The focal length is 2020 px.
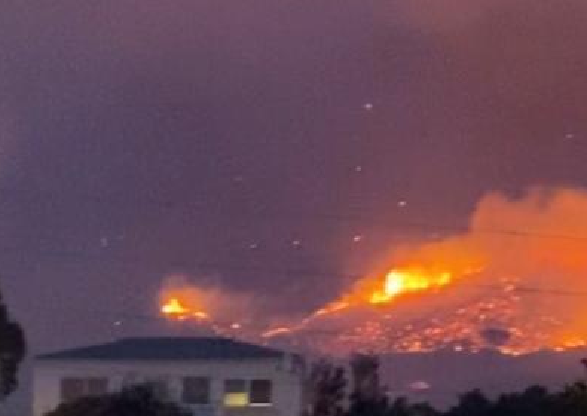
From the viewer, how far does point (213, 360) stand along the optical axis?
25944 mm

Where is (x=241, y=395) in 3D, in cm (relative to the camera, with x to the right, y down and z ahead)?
(-65, 235, 2530)

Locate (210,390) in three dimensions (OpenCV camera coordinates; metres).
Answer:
(-1.05, 2.29, 25.49)

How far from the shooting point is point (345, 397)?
23578mm

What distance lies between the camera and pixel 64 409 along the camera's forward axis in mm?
24620

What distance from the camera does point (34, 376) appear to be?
87.3 ft

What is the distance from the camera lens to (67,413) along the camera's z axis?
24.0 metres

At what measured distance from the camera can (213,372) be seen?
84.6ft

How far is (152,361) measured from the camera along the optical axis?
26.6 m

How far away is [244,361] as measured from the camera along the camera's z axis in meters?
25.9

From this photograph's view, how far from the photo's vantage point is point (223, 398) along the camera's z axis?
83.2 feet
